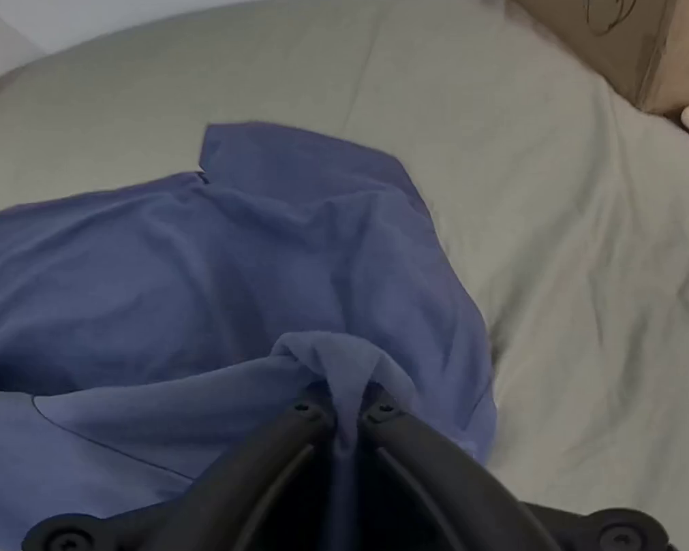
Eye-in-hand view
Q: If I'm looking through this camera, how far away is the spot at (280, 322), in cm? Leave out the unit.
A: 24.7
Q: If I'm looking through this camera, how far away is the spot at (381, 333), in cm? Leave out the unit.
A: 21.8
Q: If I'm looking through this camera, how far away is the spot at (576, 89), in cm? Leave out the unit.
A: 41.3
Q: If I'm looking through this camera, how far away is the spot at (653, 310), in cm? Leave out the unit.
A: 23.0
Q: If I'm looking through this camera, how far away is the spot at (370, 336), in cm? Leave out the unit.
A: 22.0
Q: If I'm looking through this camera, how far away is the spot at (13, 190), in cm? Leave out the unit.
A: 37.2
